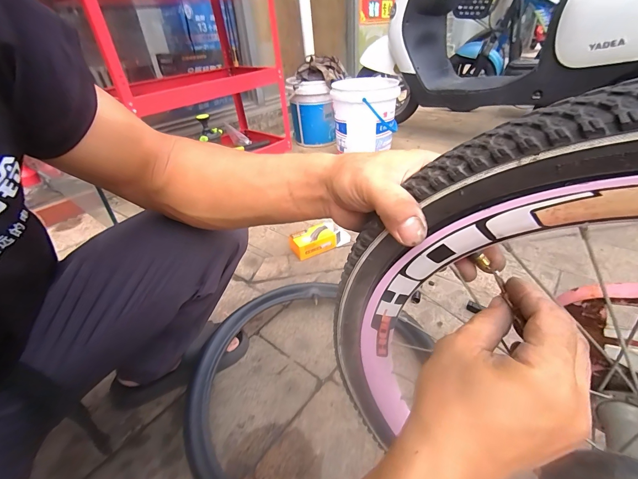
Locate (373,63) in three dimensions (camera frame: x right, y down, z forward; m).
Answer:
(0.279, -0.892, 1.591)

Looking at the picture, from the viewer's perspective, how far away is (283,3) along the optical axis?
160.2 cm

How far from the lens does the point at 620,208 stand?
0.517ft

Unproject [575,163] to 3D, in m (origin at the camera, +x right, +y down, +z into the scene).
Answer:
(0.125, -0.037, 0.153)

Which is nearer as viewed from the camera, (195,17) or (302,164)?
(302,164)

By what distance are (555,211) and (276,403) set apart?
550 millimetres

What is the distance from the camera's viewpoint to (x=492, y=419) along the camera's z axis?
0.155m

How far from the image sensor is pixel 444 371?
181mm

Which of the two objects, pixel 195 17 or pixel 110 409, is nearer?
pixel 110 409

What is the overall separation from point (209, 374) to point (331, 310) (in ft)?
0.967

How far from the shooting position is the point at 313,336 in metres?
0.689

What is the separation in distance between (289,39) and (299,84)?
0.429m

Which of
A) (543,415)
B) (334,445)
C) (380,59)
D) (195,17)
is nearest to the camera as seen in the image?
(543,415)

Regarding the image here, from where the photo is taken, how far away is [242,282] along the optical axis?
2.764ft

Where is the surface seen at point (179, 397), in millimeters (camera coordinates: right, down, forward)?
(-263, 298, 591)

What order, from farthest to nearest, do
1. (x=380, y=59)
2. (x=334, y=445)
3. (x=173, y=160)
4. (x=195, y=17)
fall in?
(x=380, y=59) > (x=195, y=17) > (x=334, y=445) > (x=173, y=160)

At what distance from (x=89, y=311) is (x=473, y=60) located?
2157mm

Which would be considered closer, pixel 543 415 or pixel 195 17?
pixel 543 415

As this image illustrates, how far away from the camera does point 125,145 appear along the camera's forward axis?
277 millimetres

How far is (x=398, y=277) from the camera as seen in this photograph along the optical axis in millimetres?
256

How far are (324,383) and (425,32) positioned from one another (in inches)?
56.86

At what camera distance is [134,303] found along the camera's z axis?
0.381 m

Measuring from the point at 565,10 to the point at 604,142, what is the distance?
1.421m
